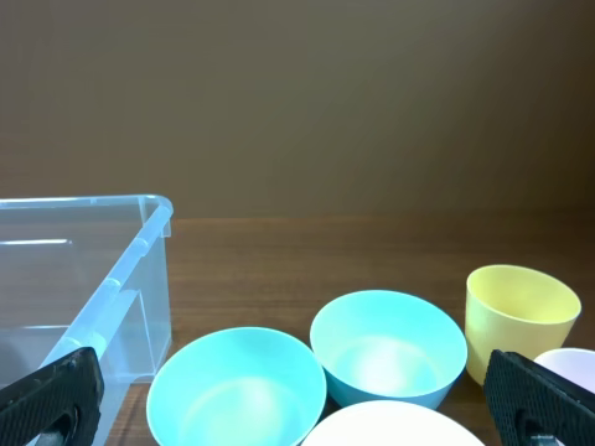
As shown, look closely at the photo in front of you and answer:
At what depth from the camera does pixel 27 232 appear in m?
0.351

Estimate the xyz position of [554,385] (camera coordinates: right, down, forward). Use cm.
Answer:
(4.7, 3.0, 7.3)

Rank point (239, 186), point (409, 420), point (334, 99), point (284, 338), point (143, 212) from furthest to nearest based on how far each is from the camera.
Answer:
point (239, 186), point (334, 99), point (143, 212), point (284, 338), point (409, 420)

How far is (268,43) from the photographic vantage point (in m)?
0.533

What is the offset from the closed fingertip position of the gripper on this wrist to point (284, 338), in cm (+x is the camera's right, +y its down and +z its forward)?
(-1.1, 5.5, 21.6)

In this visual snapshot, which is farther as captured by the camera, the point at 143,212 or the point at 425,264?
the point at 425,264

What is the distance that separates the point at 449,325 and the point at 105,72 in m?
0.522

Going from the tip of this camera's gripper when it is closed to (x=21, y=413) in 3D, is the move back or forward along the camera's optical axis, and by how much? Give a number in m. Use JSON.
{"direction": "back", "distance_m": 0.027}

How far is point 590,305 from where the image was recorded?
41.9 centimetres

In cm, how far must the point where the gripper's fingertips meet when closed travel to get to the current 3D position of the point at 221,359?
24.3

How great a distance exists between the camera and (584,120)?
0.595 metres

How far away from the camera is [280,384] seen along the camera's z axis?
1.049 ft

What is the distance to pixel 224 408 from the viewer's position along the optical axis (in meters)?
0.308

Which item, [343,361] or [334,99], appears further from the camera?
[334,99]

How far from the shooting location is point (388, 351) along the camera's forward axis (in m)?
0.361

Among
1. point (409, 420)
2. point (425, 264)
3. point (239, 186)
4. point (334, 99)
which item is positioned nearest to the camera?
point (409, 420)

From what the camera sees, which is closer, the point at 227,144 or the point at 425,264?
the point at 425,264

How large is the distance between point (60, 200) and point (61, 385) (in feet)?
1.007

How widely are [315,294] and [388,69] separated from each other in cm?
32.8

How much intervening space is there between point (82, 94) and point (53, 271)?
11.69 inches

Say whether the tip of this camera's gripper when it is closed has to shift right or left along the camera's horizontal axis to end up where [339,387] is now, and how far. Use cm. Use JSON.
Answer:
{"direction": "right", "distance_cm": 2.9}

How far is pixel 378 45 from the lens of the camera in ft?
1.767

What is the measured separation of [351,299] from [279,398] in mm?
103

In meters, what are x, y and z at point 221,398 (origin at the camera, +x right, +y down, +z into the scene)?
(-0.059, 0.137, 0.315)

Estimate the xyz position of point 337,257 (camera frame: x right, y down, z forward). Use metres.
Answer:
(0.052, 0.044, 0.521)

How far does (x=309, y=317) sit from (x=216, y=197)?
0.290 meters

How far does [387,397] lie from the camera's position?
26.5 centimetres
